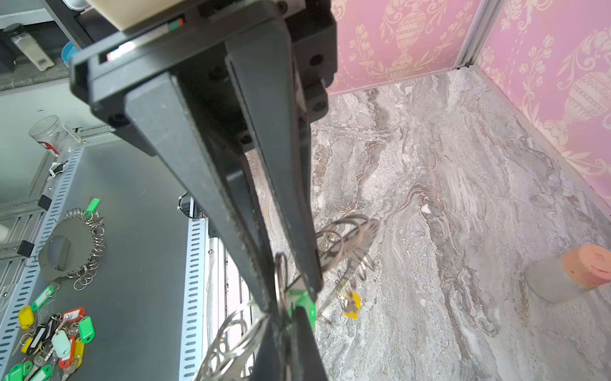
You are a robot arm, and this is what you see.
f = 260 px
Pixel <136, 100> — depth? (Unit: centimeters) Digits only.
8.0
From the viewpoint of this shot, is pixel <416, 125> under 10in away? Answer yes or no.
No.
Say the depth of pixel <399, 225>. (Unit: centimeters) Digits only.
56.6
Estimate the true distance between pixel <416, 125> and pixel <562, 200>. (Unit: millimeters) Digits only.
319
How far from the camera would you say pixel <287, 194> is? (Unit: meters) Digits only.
0.083
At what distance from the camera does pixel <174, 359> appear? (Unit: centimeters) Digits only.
46.4
